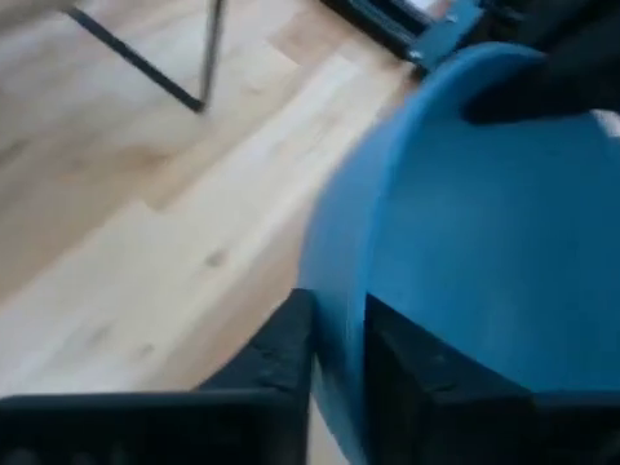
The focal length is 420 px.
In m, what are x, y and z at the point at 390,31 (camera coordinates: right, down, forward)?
(0.091, -0.229, 0.481)

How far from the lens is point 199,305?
0.275 m

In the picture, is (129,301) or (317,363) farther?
(129,301)

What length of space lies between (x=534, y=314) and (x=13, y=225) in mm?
296

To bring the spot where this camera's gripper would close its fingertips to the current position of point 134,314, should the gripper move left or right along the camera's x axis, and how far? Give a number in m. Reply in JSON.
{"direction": "left", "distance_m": 0.116}

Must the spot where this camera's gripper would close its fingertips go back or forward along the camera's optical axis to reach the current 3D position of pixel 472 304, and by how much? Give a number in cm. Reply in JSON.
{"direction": "forward", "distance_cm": 5.8}

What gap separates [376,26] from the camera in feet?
1.587

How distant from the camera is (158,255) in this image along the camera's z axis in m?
0.282

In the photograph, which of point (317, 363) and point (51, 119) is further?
point (51, 119)

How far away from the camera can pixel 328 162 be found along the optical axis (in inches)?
14.75

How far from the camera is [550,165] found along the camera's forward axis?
0.554ft

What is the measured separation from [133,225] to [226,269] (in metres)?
0.071

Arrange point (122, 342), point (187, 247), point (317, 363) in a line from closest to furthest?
point (317, 363) < point (122, 342) < point (187, 247)

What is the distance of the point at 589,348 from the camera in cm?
16.3

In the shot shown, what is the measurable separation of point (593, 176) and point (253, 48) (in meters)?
0.341

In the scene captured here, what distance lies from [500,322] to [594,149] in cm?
7.6

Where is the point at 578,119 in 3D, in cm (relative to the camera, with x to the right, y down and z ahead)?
(10.2, -4.3, 16.3)

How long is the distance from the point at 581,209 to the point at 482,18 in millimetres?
332

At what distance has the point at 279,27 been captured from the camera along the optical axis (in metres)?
0.447

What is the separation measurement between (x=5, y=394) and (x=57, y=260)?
0.082 m

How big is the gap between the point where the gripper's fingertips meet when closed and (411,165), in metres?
0.065

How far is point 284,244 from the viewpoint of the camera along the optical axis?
0.319 m

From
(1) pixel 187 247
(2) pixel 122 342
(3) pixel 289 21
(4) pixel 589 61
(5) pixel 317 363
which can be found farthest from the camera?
(3) pixel 289 21

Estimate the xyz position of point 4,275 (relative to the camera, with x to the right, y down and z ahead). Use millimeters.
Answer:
(-185, 26, 243)

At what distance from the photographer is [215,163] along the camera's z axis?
334 mm

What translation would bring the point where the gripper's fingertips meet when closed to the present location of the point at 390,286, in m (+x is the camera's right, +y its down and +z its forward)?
(0.022, -0.001, 0.039)

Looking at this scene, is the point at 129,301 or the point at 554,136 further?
the point at 129,301
